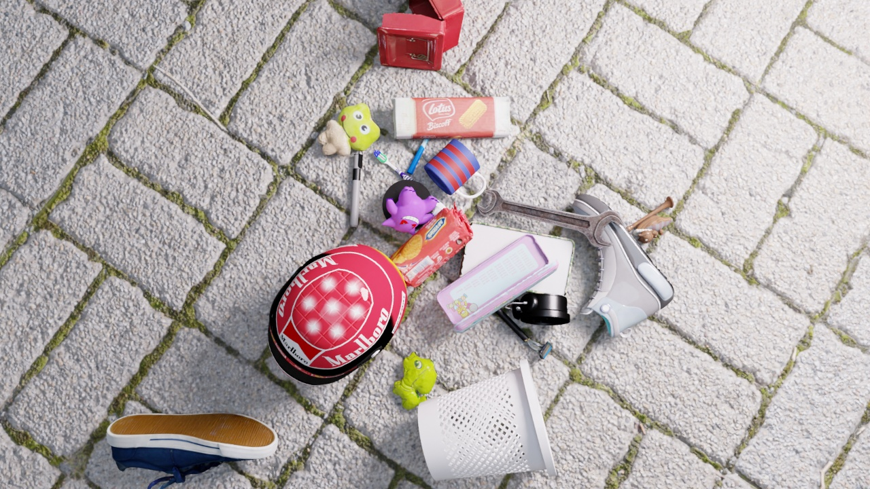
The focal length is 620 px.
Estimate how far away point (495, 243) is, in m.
1.139
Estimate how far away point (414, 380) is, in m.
1.123
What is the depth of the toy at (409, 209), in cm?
112.3
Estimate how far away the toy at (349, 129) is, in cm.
118.8
